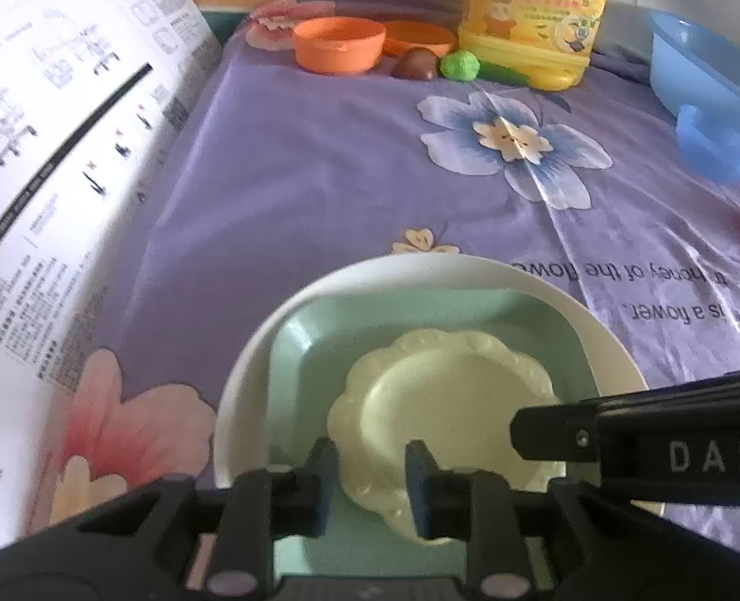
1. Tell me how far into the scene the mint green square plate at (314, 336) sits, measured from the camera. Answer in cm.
Estimated at 20.8 centimeters.
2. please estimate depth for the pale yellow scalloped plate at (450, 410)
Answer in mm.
Close to 176 millimeters.
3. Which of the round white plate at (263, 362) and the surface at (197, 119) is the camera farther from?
That would be the surface at (197, 119).
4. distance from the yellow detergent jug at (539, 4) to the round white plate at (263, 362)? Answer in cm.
I'd say 43.8 centimeters.
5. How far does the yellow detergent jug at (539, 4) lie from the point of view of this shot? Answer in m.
About 0.380 meters from the camera.
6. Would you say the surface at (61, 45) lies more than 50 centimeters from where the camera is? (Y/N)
N
